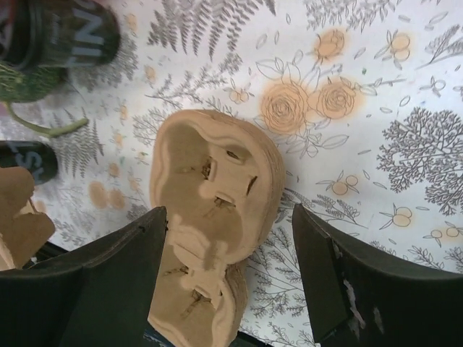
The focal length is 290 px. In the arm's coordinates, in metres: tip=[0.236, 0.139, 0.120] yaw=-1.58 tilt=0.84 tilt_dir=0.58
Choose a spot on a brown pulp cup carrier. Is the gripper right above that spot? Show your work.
Brown pulp cup carrier: at (26, 228)
Going straight down, the gripper lands at: (264, 195)
Offset right in the image ≈ -0.146 m
Offset up in the image ≈ -0.026 m
Image right, in the arm's axes = (cos(yaw), sin(yaw)) = (cos(-1.58), sin(-1.58)) = (-0.009, -1.000)
Image up, in the arm's axes = (-sin(yaw), cos(yaw)) = (1.000, -0.009)
Move = offset right × image right + offset up × image up = -0.146 × (-0.009, -1.000) + (-0.026) × (1.000, -0.009) = (-0.025, 0.146) m
Target = tip + move = (0.236, 0.139) + (-0.025, 0.146) = (0.211, 0.285) m
Distance to move = √((-0.025)² + 0.146²) = 0.148 m
Lined up (within 0.02 m)? 0.148 ≥ 0.02, so no
